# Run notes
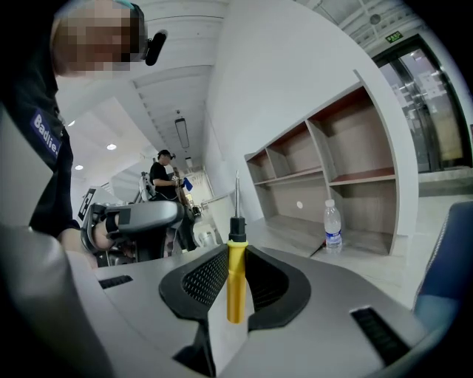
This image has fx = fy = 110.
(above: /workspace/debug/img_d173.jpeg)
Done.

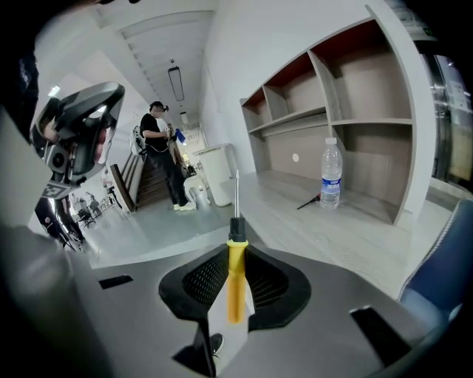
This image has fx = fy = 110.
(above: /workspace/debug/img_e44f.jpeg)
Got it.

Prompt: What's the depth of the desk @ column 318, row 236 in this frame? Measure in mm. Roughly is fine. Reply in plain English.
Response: Its depth is about 235 mm.

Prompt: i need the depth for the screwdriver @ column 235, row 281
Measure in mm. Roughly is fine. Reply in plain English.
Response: The camera is 95 mm from the screwdriver @ column 235, row 281.

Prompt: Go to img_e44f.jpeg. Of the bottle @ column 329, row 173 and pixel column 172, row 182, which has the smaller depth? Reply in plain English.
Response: The bottle @ column 329, row 173 is closest.

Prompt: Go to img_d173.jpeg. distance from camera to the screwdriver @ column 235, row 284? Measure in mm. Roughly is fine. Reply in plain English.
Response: Approximately 94 mm.

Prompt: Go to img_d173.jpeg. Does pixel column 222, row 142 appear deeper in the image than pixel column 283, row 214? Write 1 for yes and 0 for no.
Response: 1

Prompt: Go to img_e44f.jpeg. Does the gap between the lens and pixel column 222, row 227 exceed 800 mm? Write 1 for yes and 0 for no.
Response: 1

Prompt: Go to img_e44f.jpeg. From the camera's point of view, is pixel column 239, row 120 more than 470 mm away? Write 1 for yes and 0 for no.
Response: 1

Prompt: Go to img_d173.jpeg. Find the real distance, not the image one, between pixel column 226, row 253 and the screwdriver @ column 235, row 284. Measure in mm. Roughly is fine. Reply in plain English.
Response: They're about 38 mm apart.

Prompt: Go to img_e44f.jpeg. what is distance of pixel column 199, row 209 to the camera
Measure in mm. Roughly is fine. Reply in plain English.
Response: Its depth is about 1471 mm.

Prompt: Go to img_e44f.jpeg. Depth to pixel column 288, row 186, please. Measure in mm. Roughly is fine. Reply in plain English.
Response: 536 mm from the camera.

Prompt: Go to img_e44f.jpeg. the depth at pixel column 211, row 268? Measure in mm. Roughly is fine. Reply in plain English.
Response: Roughly 77 mm from the viewpoint.

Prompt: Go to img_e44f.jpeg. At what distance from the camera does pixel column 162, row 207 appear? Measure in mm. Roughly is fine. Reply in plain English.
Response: Close to 1897 mm.

